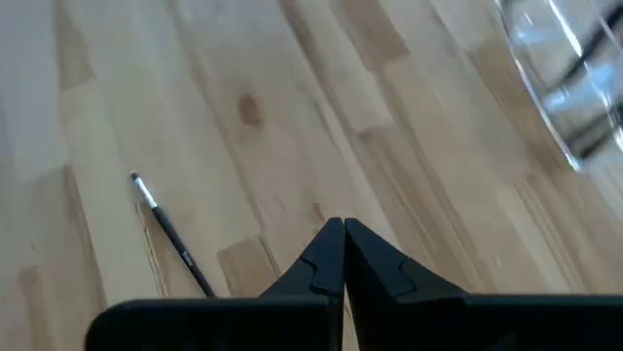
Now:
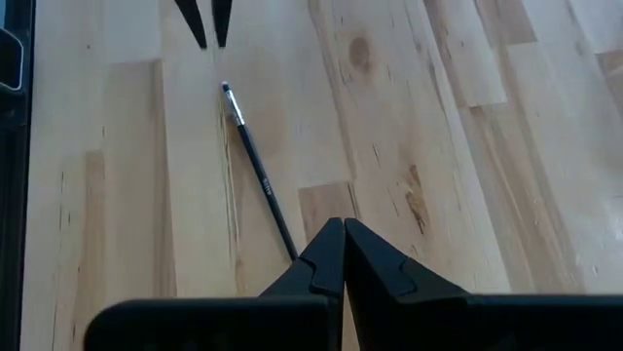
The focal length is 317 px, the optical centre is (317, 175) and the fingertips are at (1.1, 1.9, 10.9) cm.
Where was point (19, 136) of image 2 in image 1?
out of view
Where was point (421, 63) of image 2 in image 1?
[307, 103]
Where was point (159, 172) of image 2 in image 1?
[90, 270]
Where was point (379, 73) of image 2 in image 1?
[269, 125]
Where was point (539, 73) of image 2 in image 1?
[417, 84]
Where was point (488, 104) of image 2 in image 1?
[375, 127]
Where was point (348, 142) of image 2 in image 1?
[253, 197]
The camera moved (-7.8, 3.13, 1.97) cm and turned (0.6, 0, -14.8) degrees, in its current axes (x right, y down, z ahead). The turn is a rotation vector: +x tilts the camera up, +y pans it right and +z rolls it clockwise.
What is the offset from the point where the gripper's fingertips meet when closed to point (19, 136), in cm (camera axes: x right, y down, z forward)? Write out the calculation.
In image 1: out of view, so can't triangulate
Estimated depth ≈ 22.2 cm
Right of the camera ≈ -21.1 cm
Down from the camera ≈ -2.7 cm
Offset = (right, down, depth) - fingertips = (-21.1, -2.7, 22.2) - (1.1, 1.9, 10.9) = (-22.2, -4.6, 11.3) cm
Would the fingertips close on that exact spot? no
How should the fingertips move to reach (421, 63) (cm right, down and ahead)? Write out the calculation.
In image 1: (307, 103)
Lens distortion: small
With the camera's turn undone = (307, 103) rotated by (-0.6, 0, 14.8) degrees = (325, 106)
Parallax in x = 325 - 421 = -96 px
Pixels from centre = 325 - 317 = 8 px
Depth = (focal length · move right - pixels from centre · move ahead) / parallax = (317 · (-7.8) - 8 · 1.97) / (-96) = (-2472.6 - 15.76) / (-96) = -2488.36 / (-96) = 25.9 cm
Right of the camera = (x - centre x) · depth / focal length = (421 - 317) · 25.9 / 317 = 8.5 cm
Down from the camera = (y - centre y) · depth / focal length = (63 - 175) · 25.9 / 317 = -9.2 cm
Offset = (right, down, depth) - fingertips = (8.5, -9.2, 25.9) - (1.1, 1.9, 10.9) = (7.4, -11.1, 15.0) cm
Would the fingertips close on that exact spot? no
